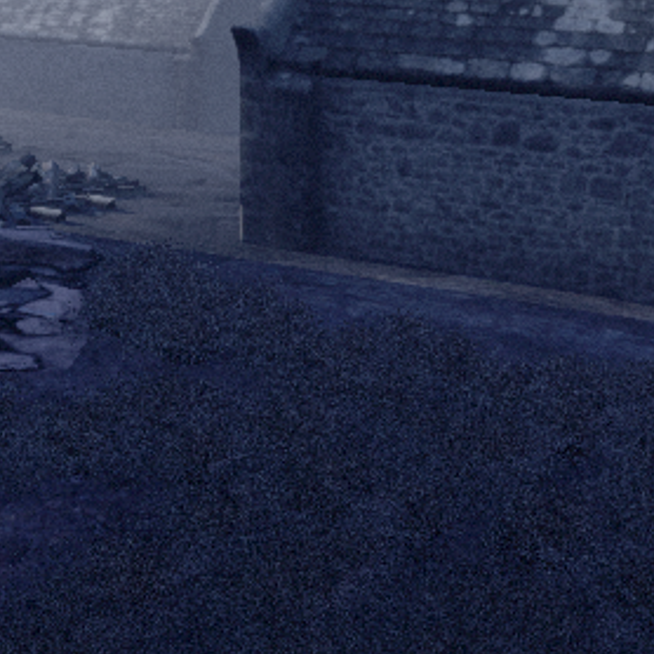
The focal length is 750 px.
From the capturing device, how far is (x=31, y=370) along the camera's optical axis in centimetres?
767

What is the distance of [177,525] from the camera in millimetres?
4517

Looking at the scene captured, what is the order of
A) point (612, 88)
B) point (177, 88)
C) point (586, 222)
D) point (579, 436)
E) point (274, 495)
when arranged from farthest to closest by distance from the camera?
point (177, 88)
point (586, 222)
point (612, 88)
point (579, 436)
point (274, 495)

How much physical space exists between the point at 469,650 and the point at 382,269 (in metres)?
9.25

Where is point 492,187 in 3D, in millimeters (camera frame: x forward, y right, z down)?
(11993, 2609, -2062)

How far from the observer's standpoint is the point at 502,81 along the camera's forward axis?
37.4 ft

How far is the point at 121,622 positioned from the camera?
363 cm

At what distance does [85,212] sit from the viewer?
1539 cm

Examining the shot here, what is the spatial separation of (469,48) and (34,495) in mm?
9305

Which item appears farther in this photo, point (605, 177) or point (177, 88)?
point (177, 88)

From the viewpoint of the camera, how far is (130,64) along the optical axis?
32.9 metres

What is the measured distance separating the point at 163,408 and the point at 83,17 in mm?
31731

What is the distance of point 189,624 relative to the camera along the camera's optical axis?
3.90 meters

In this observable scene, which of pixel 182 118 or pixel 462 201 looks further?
pixel 182 118

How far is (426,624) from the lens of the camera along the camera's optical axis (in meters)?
3.76

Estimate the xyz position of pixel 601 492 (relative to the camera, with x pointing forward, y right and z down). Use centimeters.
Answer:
(543, 208, 127)

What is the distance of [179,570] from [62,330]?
16.8ft

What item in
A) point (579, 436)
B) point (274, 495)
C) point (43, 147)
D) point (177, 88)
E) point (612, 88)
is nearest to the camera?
point (274, 495)

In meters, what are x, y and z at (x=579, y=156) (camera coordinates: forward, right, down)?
(11.36, 3.75, -2.41)

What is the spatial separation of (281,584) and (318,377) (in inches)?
115

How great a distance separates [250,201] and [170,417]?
7698 millimetres

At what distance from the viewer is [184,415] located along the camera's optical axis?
635cm

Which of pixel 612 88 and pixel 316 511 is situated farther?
pixel 612 88
